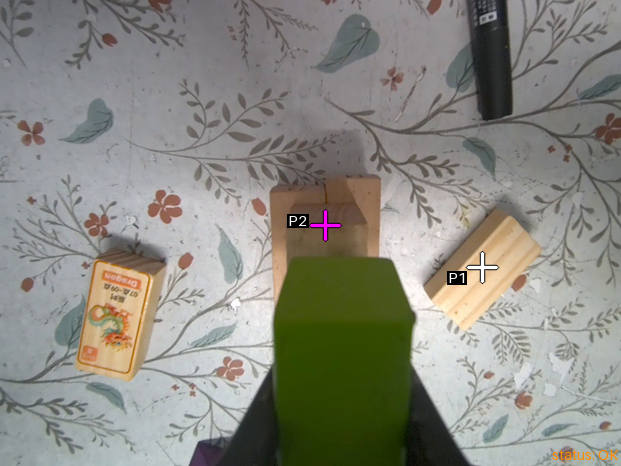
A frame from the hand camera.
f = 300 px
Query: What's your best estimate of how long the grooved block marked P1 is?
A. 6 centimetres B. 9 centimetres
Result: A. 6 centimetres
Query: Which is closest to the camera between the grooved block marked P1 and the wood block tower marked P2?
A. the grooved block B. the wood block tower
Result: B. the wood block tower
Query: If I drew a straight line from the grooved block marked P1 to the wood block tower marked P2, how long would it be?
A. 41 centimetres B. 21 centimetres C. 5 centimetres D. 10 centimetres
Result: D. 10 centimetres
